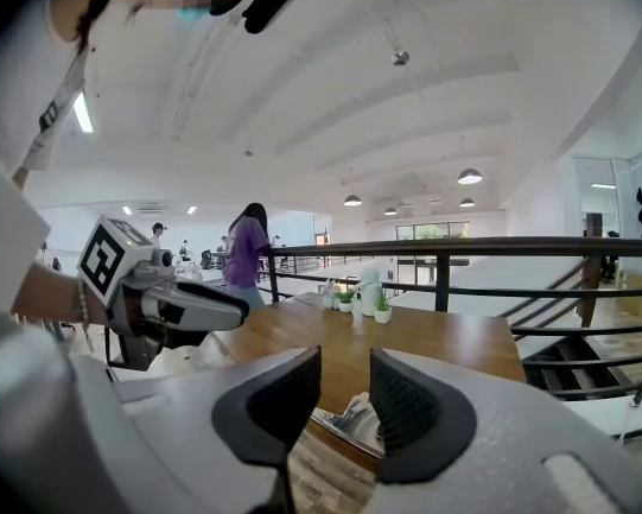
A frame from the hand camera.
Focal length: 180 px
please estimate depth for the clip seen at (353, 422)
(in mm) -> 209mm
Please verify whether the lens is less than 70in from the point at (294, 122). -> no
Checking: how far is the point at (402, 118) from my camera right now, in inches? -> 113.5in
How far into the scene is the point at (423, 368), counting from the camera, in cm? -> 7.1cm
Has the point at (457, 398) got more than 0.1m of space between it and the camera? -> no
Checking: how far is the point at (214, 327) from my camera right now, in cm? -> 17.1cm
